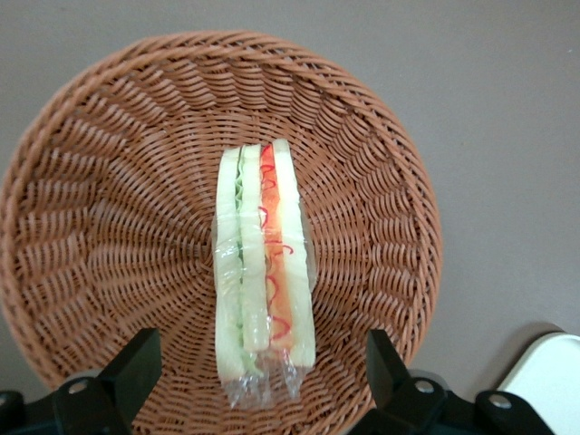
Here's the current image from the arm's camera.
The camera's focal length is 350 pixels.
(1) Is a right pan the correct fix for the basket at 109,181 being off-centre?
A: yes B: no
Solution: B
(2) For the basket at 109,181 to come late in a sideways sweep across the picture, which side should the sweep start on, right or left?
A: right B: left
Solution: A
